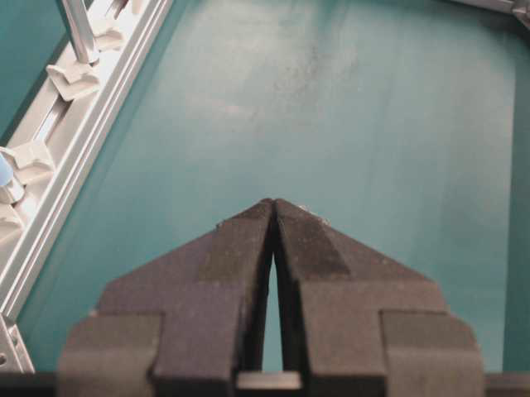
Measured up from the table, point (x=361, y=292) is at 0.172 m.
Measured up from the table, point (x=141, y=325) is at 0.175 m.
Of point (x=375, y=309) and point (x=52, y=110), point (x=52, y=110) is lower.
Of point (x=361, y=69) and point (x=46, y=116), point (x=361, y=69) is lower.
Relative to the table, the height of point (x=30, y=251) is 0.018 m.
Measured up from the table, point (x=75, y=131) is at 0.029 m.
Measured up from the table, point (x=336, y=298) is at 0.172 m.
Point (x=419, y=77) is 0.000 m above the table.
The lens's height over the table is 0.238 m.
